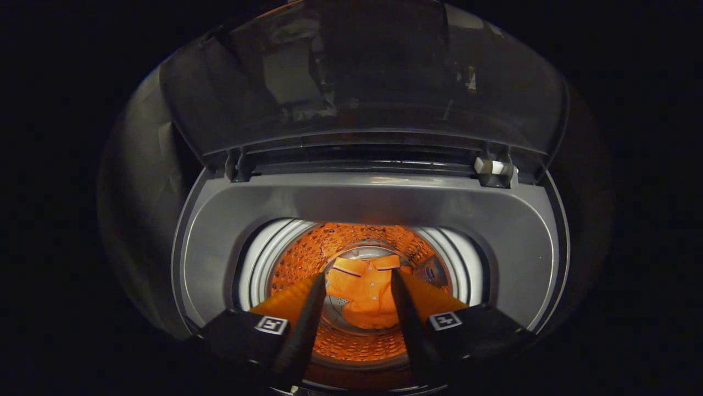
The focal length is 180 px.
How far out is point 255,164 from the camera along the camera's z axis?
158mm

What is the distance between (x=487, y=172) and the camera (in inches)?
4.18
